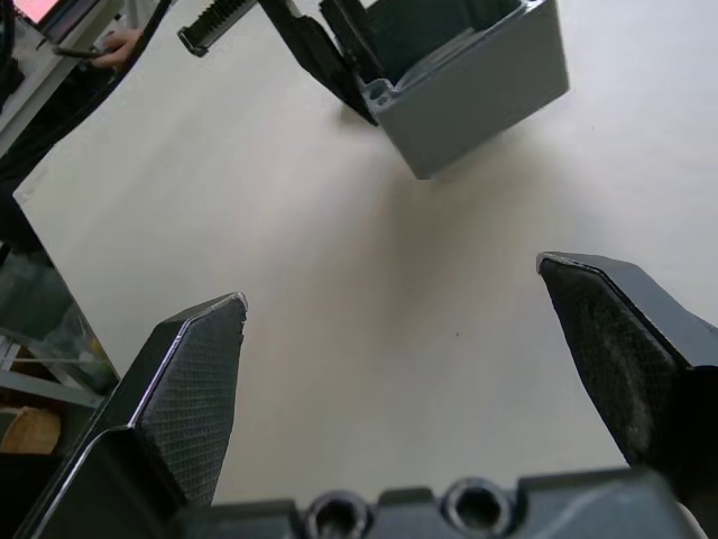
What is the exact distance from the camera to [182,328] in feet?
0.252

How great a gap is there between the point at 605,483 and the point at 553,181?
15.4 cm

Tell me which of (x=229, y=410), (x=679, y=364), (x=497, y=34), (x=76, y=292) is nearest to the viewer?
(x=679, y=364)

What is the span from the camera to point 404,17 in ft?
0.503

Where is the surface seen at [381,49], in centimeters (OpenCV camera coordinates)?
(0.8, -7.9, 15.9)

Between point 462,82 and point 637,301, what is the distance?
109 mm

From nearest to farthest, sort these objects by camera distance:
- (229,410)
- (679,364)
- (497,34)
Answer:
(679,364), (229,410), (497,34)

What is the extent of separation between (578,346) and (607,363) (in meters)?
0.011

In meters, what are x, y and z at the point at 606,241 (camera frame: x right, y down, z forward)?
(0.090, -0.009, 0.158)

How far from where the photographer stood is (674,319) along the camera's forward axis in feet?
0.213

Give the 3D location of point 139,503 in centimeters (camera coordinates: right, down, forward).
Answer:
(-3.1, 3.3, 6.1)

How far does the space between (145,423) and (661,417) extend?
74mm

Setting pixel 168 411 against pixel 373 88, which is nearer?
pixel 168 411

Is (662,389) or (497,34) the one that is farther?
(497,34)

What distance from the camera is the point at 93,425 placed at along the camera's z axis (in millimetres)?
60

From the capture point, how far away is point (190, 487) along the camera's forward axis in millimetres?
67

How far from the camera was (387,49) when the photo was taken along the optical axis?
0.158m

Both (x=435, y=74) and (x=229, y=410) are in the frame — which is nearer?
(x=229, y=410)

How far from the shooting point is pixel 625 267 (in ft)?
0.256

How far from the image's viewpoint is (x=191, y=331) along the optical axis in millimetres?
78

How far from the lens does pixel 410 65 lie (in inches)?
6.33

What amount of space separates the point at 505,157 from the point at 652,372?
0.149m

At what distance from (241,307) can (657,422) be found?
82 mm
